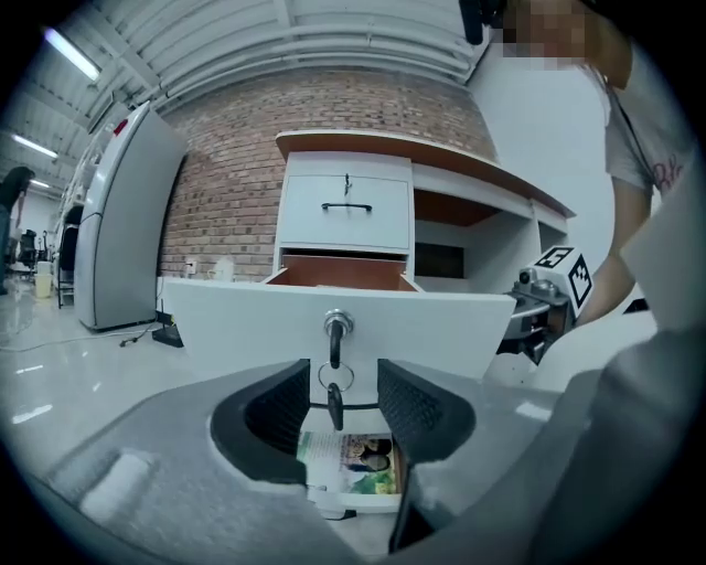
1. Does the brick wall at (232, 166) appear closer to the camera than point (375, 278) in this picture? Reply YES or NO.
NO
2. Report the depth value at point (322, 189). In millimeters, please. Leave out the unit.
376
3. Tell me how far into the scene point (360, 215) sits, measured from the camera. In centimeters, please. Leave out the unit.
37.6
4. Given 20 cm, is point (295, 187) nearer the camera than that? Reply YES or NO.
NO
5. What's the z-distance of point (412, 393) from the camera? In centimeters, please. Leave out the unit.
7.6
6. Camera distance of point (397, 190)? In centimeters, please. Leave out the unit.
37.9
